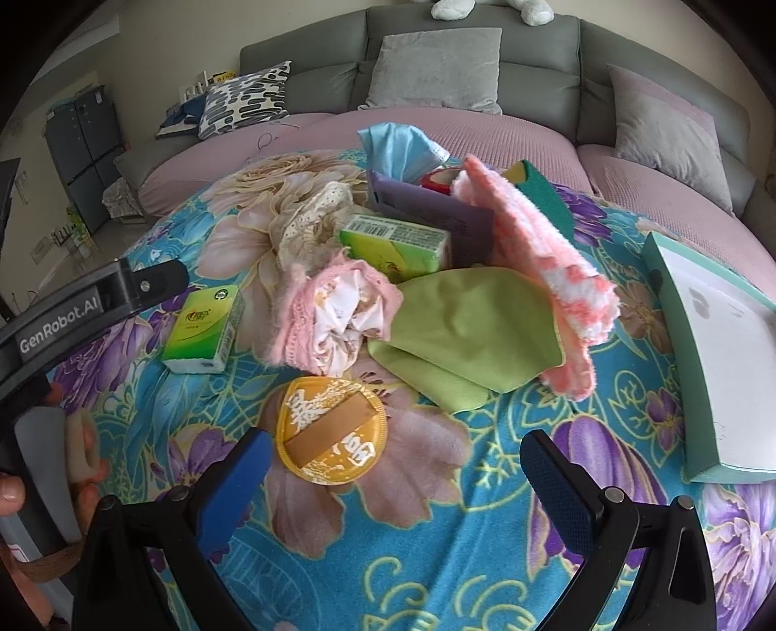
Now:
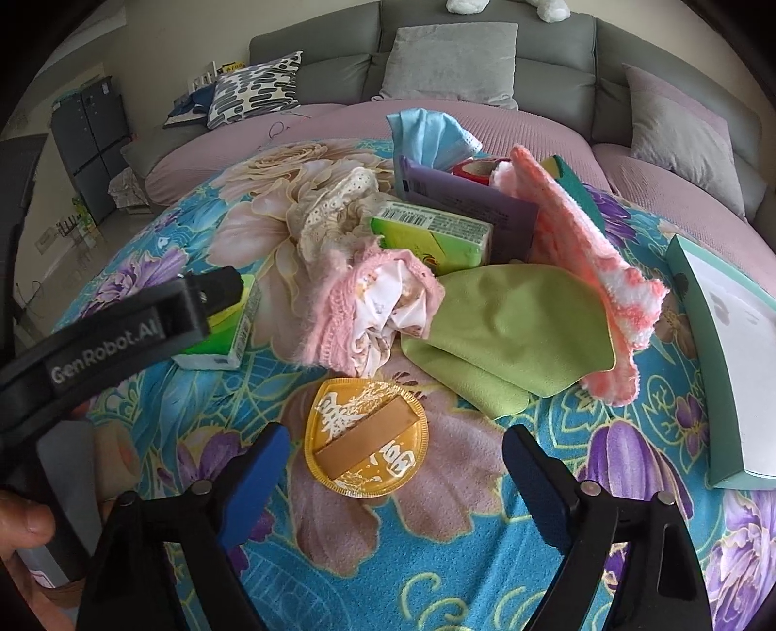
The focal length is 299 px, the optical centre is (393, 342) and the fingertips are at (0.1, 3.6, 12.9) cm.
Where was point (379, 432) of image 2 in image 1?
[341, 425]
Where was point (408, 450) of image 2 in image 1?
[367, 441]
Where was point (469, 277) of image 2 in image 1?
[427, 282]
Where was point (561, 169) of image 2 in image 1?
[528, 173]
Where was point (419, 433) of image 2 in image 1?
[378, 426]
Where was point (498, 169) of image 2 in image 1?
[459, 178]
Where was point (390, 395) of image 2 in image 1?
[351, 391]
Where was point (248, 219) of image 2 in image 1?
[234, 232]
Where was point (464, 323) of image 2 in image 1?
[425, 325]
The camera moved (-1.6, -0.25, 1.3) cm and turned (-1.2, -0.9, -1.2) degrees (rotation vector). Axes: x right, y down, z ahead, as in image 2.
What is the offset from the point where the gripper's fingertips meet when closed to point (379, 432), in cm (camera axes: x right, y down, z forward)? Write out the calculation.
Same point in image 1: (341, 425)
Lens distortion: small
With the camera's turn undone = (341, 425) rotated by (1.2, 0.9, 1.2) degrees = (344, 417)
Disparity in x = 344 - 379 = -35 px
Pixels from centre = 344 - 393 = -49 px
Depth = (focal length * move right - pixels from centre * move ahead) / disparity = (299 * (-1.6) - (-49) * 1.3) / (-35) = (-478.4 - (-63.7)) / (-35) = -414.7 / (-35) = 11.8 cm
Right of the camera: about -0.6 cm
Down from the camera: about 3.7 cm
Offset = (right, down, depth) - fingertips = (-0.6, 3.7, 11.8) - (0.1, 3.6, 12.9) = (-0.7, 0.1, -1.1) cm
Between the fingers? yes
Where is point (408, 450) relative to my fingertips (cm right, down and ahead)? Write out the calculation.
Same point in image 1: (367, 441)
Lens distortion: small
With the camera's turn undone = (367, 441) rotated by (1.2, 0.9, 1.2) degrees = (370, 433)
Disparity in x = 370 - 408 = -38 px
Pixels from centre = 370 - 393 = -23 px
Depth = (focal length * move right - pixels from centre * move ahead) / disparity = (299 * (-1.6) - (-23) * 1.3) / (-38) = (-478.4 - (-29.9)) / (-38) = -448.5 / (-38) = 11.8 cm
Right of the camera = (x - centre x) * depth / focal length = (408 - 393) * 11.8 / 299 = 0.6 cm
Down from the camera = (y - centre y) * depth / focal length = (450 - 342) * 11.8 / 299 = 4.3 cm
Offset = (right, down, depth) - fingertips = (0.6, 4.3, 11.8) - (0.1, 3.6, 12.9) = (0.5, 0.7, -1.1) cm
Between the fingers? yes
